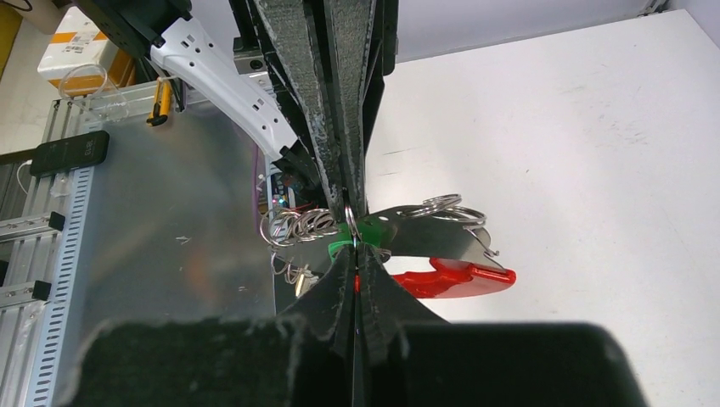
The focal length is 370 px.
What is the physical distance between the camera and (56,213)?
0.638 metres

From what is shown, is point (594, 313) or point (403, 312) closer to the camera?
point (403, 312)

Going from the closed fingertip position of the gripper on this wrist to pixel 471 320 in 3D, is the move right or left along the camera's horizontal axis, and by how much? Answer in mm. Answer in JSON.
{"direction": "right", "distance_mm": 158}

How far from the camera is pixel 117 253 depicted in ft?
2.009

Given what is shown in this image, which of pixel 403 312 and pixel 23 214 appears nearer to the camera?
pixel 403 312

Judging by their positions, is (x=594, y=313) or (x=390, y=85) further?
(x=390, y=85)

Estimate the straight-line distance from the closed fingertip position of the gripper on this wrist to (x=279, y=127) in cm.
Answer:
39.0

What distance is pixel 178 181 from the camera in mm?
661

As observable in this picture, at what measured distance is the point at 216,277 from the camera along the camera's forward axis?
57.7 centimetres

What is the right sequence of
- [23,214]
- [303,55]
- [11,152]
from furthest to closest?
[11,152] → [23,214] → [303,55]

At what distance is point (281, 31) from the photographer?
0.404 feet

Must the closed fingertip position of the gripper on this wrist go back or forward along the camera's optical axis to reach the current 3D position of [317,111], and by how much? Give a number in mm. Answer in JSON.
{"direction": "back", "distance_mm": 19}

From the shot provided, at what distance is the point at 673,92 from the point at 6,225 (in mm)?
1198

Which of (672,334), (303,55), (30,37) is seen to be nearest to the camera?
(303,55)

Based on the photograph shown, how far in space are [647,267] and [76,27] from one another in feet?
4.965

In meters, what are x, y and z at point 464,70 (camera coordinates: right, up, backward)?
(0.200, 0.263, -0.708)

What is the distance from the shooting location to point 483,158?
62.4 cm

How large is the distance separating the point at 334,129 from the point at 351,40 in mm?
31

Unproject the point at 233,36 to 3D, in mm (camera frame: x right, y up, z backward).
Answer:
(-240, 321, -684)

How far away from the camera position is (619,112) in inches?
25.11

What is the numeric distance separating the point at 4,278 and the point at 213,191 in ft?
1.222

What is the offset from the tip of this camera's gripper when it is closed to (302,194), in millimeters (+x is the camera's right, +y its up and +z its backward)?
(-95, 38, -461)

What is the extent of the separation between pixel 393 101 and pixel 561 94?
30.6 cm

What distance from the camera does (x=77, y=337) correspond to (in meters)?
0.559

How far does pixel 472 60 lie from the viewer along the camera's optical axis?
0.717 meters

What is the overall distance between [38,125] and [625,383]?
7.828 ft

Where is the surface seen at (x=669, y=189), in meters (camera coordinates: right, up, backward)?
(0.486, 0.027, -0.571)
